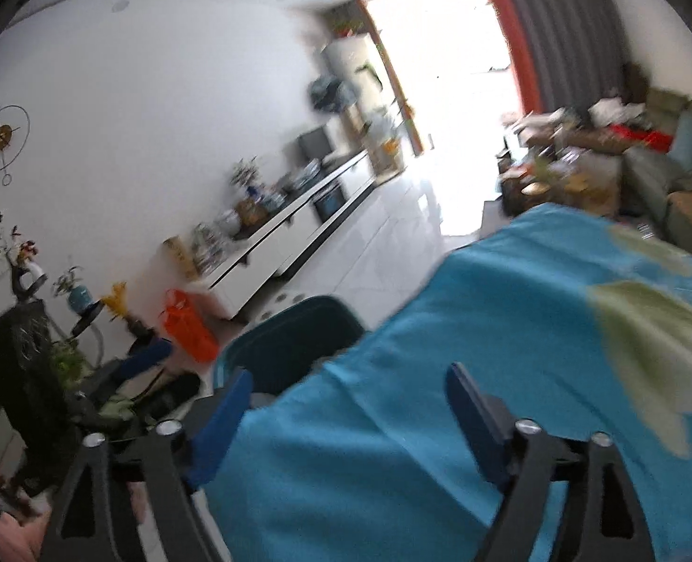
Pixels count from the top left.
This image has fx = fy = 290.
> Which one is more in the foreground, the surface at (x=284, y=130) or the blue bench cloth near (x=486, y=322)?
blue bench cloth near (x=486, y=322)
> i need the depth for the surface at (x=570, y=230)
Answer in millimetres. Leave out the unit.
242
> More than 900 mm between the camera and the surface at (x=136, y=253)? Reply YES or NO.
YES
